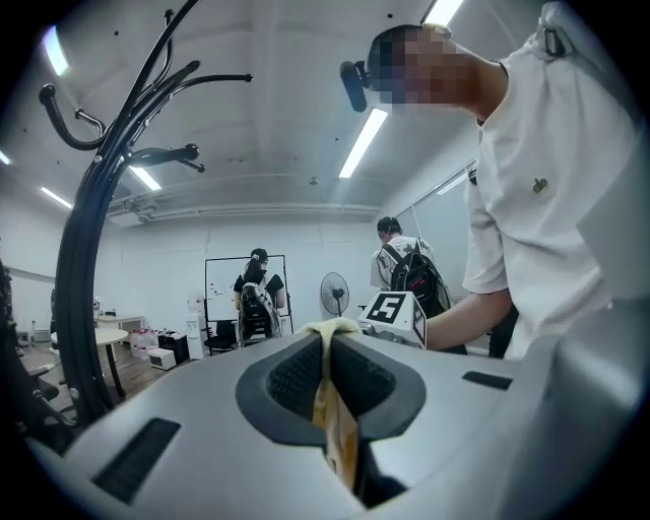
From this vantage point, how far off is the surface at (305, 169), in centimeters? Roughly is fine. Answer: About 305cm.
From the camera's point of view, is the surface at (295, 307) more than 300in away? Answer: No.
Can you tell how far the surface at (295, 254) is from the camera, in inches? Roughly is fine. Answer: About 125in.
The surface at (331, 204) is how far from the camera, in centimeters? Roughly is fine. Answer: About 301cm.
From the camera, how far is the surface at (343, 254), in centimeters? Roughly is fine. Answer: About 345cm.
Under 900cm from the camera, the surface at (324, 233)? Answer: Yes.
